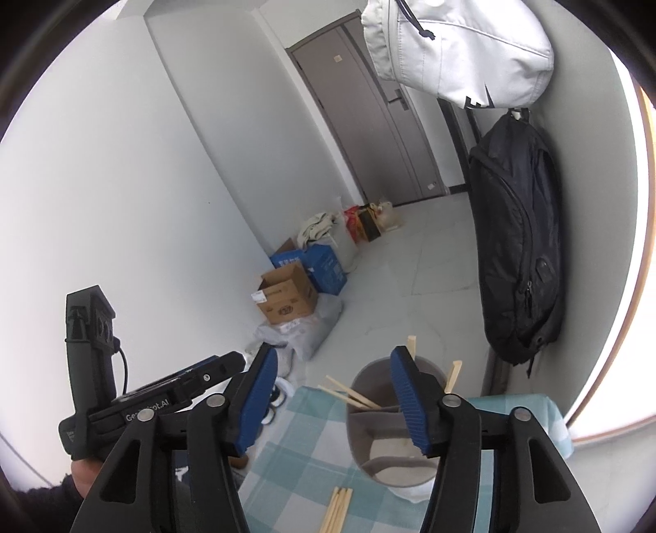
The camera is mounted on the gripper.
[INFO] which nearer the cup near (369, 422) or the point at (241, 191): The cup near (369, 422)
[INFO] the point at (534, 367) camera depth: 540 mm
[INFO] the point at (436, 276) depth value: 1265 mm
